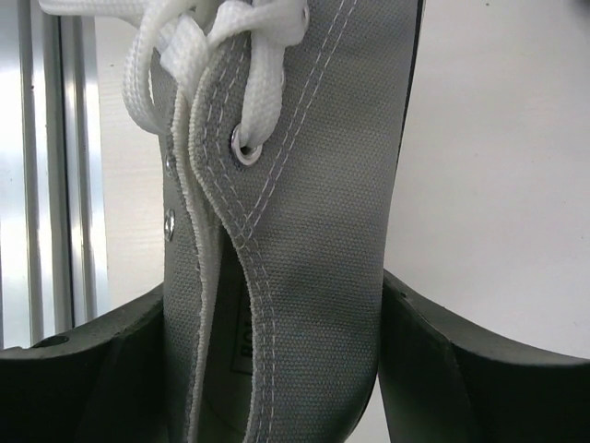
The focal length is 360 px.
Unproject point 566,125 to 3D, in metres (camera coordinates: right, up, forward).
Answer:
(0.235, 0.085, 0.308)

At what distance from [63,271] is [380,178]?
0.913 feet

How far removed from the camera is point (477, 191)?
30.0 centimetres

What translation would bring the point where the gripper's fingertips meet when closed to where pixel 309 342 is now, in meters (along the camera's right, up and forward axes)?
(0.007, -0.011, -0.055)

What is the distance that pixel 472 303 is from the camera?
0.291 metres

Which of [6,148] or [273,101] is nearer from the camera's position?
[273,101]

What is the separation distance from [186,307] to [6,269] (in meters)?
0.272

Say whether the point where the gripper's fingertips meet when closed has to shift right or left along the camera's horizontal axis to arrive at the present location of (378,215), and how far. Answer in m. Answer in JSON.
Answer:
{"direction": "right", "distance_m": 0.028}

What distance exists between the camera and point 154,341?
0.092 metres

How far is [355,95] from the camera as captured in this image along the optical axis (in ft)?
0.316

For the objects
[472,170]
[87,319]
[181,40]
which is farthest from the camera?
[472,170]

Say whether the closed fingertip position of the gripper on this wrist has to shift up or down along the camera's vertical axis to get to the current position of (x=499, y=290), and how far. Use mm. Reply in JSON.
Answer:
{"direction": "down", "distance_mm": 33}

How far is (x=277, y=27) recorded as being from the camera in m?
0.083

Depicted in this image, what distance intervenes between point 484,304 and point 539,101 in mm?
181

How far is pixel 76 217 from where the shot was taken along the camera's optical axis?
28.6 cm

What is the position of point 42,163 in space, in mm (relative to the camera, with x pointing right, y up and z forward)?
(-203, 49, 287)

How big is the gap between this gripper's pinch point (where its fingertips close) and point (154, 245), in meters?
0.174

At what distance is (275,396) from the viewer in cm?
9.0

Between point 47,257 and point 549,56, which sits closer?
point 47,257

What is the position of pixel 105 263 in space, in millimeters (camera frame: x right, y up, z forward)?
(-149, -31, 283)

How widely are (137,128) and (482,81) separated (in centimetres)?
29.5

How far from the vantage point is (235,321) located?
0.087 meters

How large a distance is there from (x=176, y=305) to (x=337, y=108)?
0.067 m

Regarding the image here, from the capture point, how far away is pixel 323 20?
9.0 cm

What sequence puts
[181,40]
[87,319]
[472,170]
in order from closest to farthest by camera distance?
[181,40] → [87,319] → [472,170]

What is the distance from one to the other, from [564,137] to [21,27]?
18.39 inches
